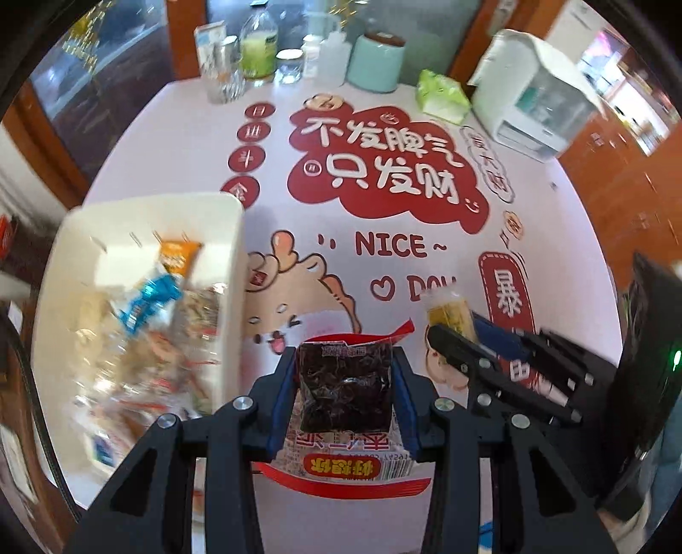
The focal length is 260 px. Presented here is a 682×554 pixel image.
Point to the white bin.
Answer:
[230, 255]

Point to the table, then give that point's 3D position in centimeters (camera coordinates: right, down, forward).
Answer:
(298, 212), at (-4.9, -9.1, 30.2)

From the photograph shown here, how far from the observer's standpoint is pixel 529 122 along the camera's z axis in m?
0.35

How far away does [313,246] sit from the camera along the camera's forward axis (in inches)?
11.45

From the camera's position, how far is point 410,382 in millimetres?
89

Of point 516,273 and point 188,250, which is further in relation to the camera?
point 516,273

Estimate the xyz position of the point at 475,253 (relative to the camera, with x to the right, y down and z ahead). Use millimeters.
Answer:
(189, -49, 327)

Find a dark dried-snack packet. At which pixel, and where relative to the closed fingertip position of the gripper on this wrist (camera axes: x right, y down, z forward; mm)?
(346,385), offset (3, 5, -29)

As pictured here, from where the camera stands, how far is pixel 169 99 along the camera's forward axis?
14.14 inches

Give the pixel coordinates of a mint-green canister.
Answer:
(375,61)

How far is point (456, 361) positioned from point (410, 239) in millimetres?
202

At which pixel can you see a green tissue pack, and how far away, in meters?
(441,93), 0.382 meters

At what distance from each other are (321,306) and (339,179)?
0.18 m

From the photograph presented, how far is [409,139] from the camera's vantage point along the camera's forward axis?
1.270 ft

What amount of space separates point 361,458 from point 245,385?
6.86 inches

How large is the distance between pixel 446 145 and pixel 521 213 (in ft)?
0.61

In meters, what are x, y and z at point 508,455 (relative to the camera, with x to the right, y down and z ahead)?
(0.049, 0.049, 0.053)

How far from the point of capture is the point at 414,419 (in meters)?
0.07

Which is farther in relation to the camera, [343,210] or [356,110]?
[356,110]

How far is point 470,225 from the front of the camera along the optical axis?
0.34 metres

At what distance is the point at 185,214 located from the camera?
0.700 feet
